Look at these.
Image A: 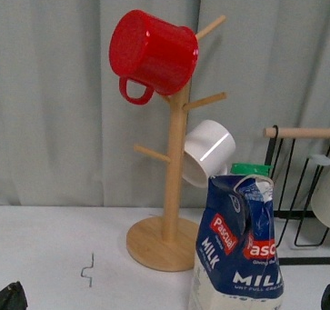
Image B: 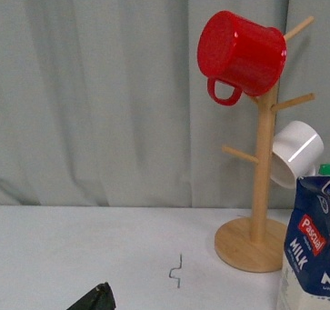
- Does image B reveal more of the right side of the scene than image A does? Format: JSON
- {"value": "no"}
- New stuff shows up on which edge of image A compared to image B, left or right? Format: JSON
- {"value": "right"}
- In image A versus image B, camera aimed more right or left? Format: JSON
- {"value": "right"}
